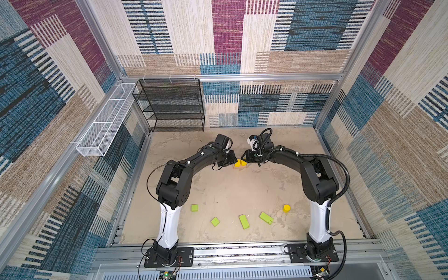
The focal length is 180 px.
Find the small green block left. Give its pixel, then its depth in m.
(194, 207), 0.873 m
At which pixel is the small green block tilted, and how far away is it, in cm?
(215, 221), 83.4 cm
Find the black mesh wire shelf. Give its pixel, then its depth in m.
(167, 105), 1.122 m
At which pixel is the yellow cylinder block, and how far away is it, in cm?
(287, 207), 85.7 cm
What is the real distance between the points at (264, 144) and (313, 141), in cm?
52.4
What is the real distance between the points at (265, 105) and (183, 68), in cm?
54.0
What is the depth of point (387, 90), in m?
0.72
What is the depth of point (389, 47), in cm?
70.6
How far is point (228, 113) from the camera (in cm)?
118.0
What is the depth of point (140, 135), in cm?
119.8
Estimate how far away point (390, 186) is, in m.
0.72
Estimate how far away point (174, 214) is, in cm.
57.4
